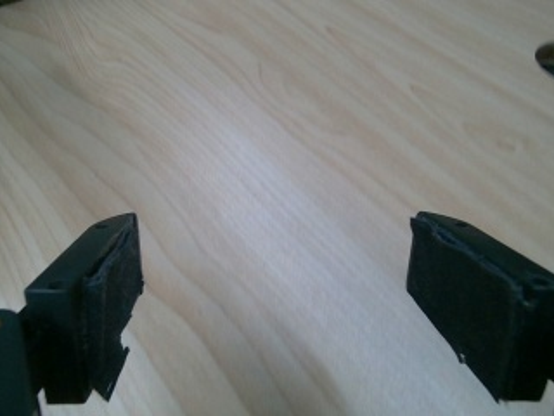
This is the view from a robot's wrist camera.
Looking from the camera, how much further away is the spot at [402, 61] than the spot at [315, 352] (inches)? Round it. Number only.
4
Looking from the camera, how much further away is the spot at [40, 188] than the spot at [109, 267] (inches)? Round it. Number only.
4
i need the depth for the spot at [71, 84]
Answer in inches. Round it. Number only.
9
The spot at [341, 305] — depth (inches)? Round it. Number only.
6
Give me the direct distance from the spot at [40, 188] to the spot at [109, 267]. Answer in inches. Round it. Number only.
5
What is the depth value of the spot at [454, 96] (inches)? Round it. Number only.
9
